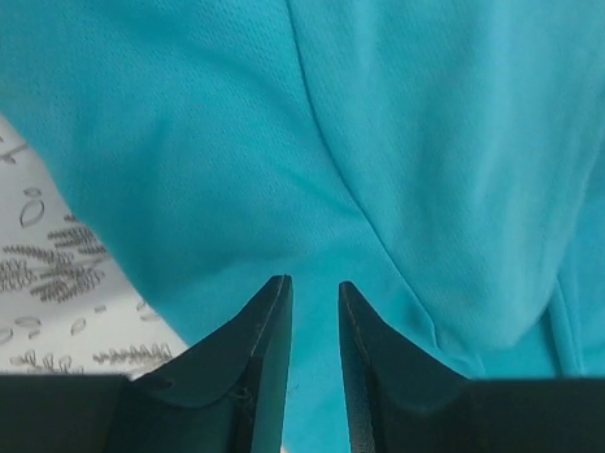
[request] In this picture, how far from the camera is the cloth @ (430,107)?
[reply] 15.4cm.
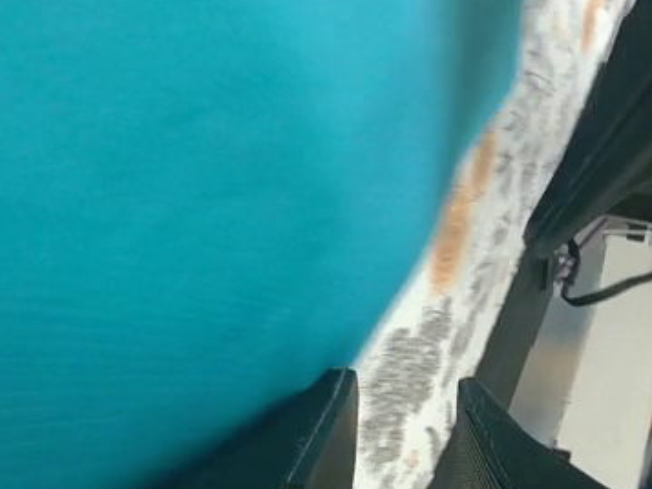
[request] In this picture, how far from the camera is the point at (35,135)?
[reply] 8.9cm.
